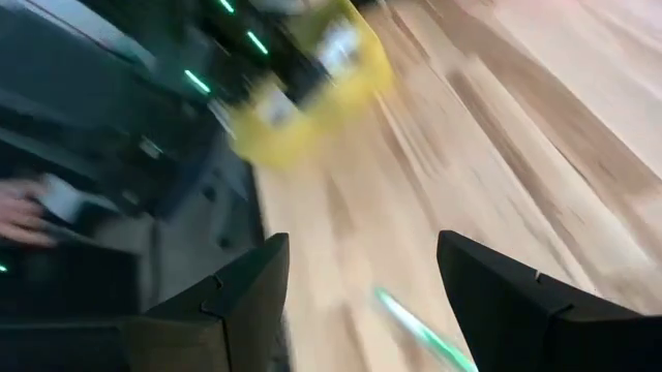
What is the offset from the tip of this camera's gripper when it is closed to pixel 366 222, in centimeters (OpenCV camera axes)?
(2.5, 2.6, 29.7)

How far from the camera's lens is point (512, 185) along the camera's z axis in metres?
0.332

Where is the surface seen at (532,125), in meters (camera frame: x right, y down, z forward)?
(0.201, -0.062, 0.343)

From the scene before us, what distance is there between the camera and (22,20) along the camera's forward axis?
1170mm

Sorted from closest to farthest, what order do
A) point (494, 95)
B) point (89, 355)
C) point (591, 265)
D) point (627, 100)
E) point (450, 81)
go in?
point (89, 355) < point (591, 265) < point (627, 100) < point (494, 95) < point (450, 81)

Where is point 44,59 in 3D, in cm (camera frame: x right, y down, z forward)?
(-107.2, -46.5, 121.6)

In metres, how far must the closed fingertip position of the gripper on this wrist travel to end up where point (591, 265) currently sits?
0.264

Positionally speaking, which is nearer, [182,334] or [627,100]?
[182,334]

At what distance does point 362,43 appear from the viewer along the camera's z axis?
0.467 meters

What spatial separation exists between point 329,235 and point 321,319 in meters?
0.102

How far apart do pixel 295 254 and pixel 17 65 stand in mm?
1423

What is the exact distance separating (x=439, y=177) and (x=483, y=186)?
0.162 ft

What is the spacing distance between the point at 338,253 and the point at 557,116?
0.912 feet

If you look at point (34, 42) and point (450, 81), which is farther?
point (34, 42)

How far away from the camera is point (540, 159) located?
0.327 meters

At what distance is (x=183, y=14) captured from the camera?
1.019ft

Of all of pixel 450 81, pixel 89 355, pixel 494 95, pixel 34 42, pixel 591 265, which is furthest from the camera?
pixel 34 42

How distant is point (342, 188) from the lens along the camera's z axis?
1.459 feet

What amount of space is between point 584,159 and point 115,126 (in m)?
1.531

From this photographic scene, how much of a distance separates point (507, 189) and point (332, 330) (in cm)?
24.1

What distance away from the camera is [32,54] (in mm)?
1200

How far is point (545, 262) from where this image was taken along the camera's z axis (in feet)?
0.961

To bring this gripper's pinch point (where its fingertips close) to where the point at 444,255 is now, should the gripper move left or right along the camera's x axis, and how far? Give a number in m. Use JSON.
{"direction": "right", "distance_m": 0.022}

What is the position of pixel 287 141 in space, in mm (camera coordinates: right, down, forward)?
(-74, -66, 494)

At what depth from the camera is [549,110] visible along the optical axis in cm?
33.9

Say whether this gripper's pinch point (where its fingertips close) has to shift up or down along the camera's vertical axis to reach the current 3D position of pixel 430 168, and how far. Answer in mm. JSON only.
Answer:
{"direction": "up", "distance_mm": 38}

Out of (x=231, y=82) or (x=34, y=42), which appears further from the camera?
(x=34, y=42)
